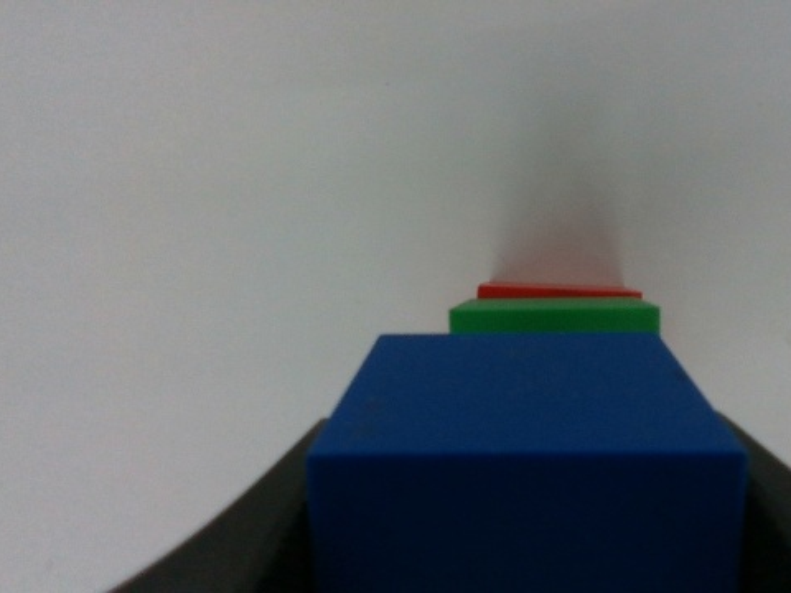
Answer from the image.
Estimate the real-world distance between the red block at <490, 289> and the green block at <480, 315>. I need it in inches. 2.6 in.
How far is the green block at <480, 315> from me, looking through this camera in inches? 7.8 in.
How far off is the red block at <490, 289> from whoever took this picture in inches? 10.4 in.
